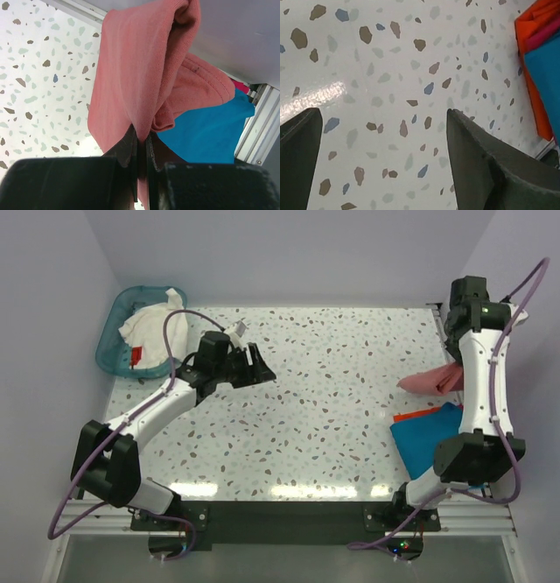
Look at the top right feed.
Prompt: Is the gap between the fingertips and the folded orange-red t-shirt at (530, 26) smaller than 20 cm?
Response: No

